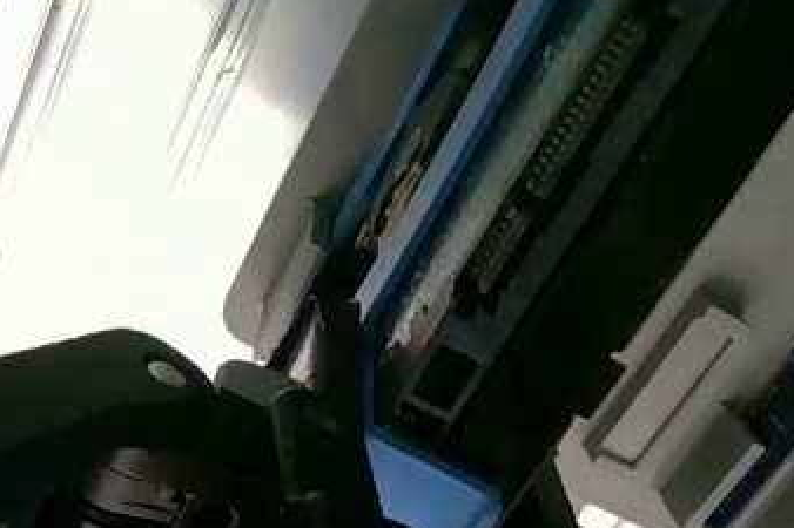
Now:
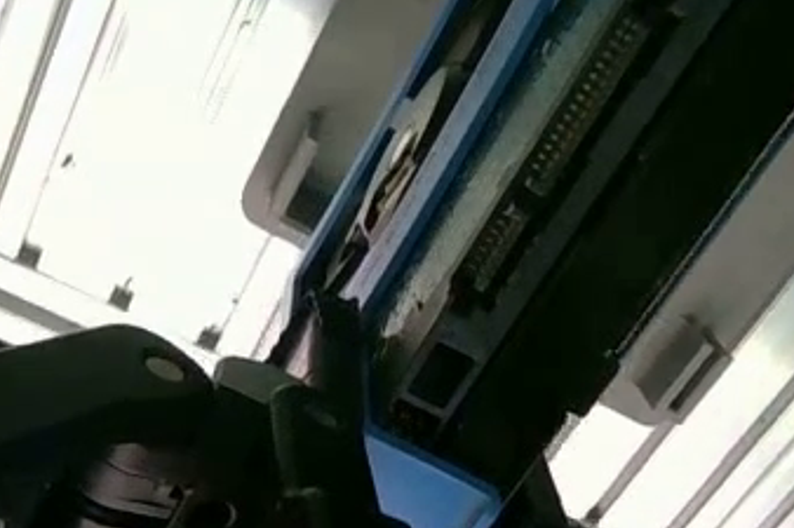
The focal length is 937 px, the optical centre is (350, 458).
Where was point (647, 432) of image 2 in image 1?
out of view
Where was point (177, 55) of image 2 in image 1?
[133, 114]
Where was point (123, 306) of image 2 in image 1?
hidden
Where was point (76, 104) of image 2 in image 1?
out of view
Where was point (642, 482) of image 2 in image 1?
out of view
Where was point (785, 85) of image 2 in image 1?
on the gripper
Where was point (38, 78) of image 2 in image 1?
out of view
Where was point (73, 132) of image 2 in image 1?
out of view
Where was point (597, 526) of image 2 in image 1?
out of view
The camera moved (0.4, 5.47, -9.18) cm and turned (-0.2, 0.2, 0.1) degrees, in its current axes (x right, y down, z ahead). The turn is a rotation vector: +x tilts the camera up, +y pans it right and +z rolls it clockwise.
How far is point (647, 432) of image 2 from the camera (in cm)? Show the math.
Same point in image 1: out of view, so can't triangulate
Depth ≈ 42.2 cm
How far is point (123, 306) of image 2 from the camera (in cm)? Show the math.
Same point in image 1: hidden, so can't triangulate
Depth ≈ 38.8 cm
